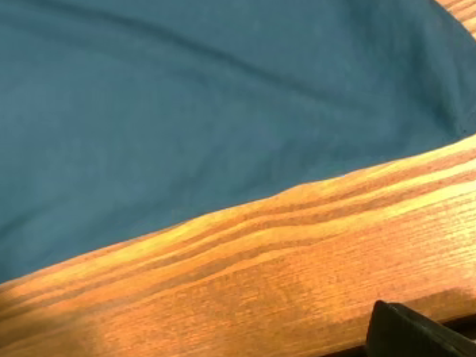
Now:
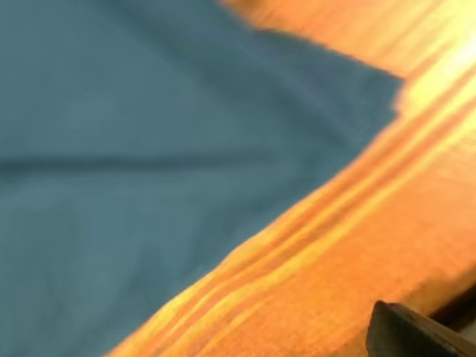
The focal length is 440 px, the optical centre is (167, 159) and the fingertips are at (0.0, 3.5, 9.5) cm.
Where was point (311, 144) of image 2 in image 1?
[418, 114]
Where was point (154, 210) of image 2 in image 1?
[238, 120]
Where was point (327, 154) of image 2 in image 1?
[427, 130]
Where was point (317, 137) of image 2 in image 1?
[426, 109]
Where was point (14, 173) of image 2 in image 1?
[113, 36]
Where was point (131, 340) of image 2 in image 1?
[154, 237]
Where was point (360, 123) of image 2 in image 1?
[474, 112]
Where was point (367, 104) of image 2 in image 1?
out of view
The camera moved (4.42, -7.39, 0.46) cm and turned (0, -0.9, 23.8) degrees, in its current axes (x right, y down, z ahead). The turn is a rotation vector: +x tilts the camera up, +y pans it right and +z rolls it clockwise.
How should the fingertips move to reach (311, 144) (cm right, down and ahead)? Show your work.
In image 1: (418, 114)
Lens distortion: small
With the camera's turn undone = (418, 114) rotated by (0, 0.9, -23.8) degrees = (387, 14)
Disparity in y = 14 - 144 = -130 px
Pixels from centre = 14 - 159 = -145 px
Depth = (focal length · move down - pixels from centre · move ahead) / disparity = (440 · (-7.39) - (-145) · 0.46) / (-130) = (-3251.6 - (-66.7)) / (-130) = -3184.9 / (-130) = 24.5 cm
Right of the camera = (x - centre x) · depth / focal length = (311 - 167) · 24.5 / 440 = 8.0 cm
Down from the camera = (y - centre y) · depth / focal length = (144 - 159) · 24.5 / 440 = -0.8 cm
From the fingertips = (right, down, depth) - fingertips = (8.0, -0.8, 24.5) - (0.0, 3.5, 9.5) = (8.0, -4.3, 15.0) cm
Between the fingers? no
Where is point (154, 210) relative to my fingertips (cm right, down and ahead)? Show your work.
In image 1: (238, 120)
Lens distortion: small
With the camera's turn undone = (238, 120) rotated by (0, 0.9, -23.8) degrees = (223, 93)
Disparity in y = 93 - 210 = -117 px
Pixels from centre = 93 - 159 = -66 px
Depth = (focal length · move down - pixels from centre · move ahead) / disparity = (440 · (-7.39) - (-66) · 0.46) / (-117) = (-3251.6 - (-30.36)) / (-117) = -3221.24 / (-117) = 27.5 cm
Right of the camera = (x - centre x) · depth / focal length = (154 - 167) · 27.5 / 440 = -0.8 cm
Down from the camera = (y - centre y) · depth / focal length = (210 - 159) · 27.5 / 440 = 3.2 cm
From the fingertips = (right, down, depth) - fingertips = (-0.8, 3.2, 27.5) - (0.0, 3.5, 9.5) = (-0.8, -0.3, 18.0) cm
Between the fingers? no
